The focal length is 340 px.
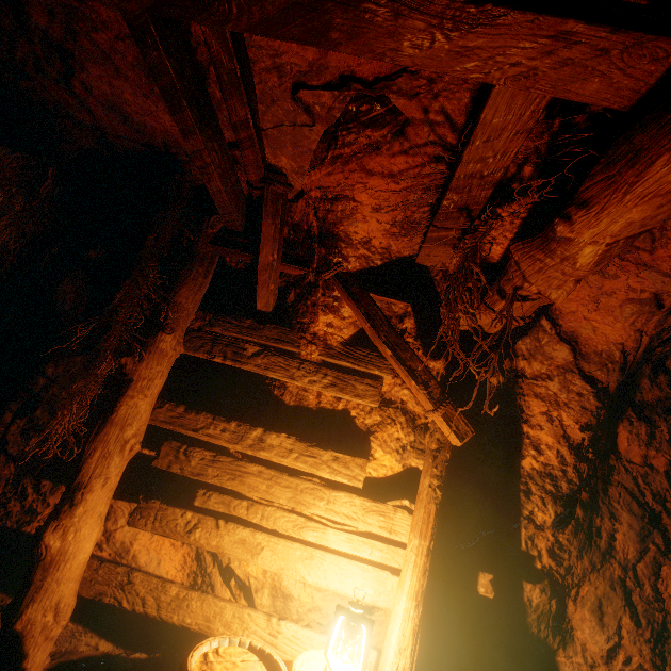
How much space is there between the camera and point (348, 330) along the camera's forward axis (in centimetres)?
336

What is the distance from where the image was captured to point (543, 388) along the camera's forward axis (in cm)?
327

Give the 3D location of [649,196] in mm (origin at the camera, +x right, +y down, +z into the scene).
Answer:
(1273, -564, 1376)

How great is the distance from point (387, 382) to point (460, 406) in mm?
695

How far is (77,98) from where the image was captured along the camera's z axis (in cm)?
273

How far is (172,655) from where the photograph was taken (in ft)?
9.98

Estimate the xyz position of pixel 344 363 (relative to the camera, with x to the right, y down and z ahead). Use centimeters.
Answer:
(9, 27, 327)

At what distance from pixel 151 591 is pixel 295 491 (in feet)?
4.32

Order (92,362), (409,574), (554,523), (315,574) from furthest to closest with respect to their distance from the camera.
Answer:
(92,362)
(554,523)
(315,574)
(409,574)

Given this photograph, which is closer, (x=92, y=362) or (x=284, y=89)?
(x=284, y=89)

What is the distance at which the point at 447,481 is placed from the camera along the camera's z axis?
3.06 m

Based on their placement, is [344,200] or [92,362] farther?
[92,362]

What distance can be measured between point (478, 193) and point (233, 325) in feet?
7.91

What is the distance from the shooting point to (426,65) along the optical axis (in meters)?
1.50

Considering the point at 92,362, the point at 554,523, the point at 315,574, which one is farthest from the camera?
the point at 92,362

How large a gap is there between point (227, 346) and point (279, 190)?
1.52 meters

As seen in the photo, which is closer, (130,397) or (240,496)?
(130,397)

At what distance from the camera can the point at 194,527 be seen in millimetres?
2848

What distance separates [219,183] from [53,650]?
4.34m

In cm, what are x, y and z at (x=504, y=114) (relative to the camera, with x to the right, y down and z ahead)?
(85, -112, 172)

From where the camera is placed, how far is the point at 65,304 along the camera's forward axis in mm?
3613

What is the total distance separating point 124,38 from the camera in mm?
2243

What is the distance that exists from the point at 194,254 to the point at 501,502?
3.70 m
